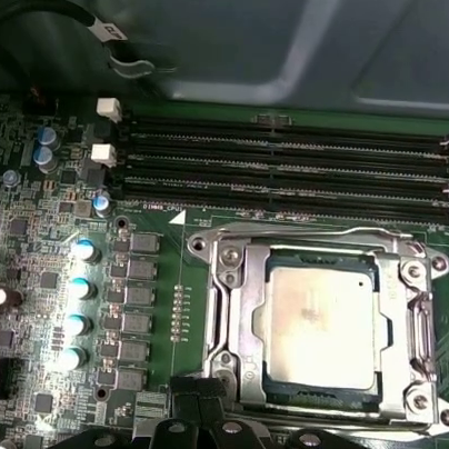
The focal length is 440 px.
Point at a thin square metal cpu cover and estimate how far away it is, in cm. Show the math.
Position in the image: (317, 335)
Opposite edges: (317, 386), (320, 268)
Apparent size = sqrt((320 - 317)^2 + (386 - 268)^2) = 118 px
Real size ≈ 4.2 cm
Depth = focal length * real size / apparent size = 440 * 4.2 / 118 = 15.7 cm
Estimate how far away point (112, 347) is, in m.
0.17
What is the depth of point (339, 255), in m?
0.17
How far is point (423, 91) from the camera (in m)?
0.17
